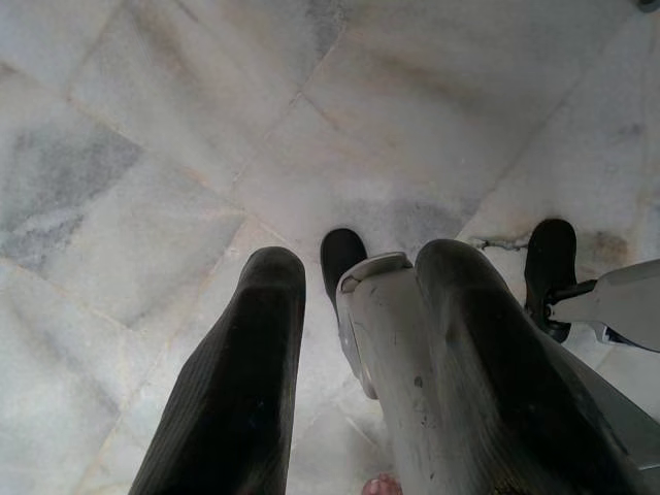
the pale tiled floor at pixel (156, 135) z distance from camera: 602 mm
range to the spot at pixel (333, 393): 641 mm
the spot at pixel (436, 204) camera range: 621 mm
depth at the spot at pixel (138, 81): 593 mm
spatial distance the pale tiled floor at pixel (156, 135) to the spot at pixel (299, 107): 209 mm
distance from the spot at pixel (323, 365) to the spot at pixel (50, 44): 602 mm
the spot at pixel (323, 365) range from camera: 638 mm
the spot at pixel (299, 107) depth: 600 mm
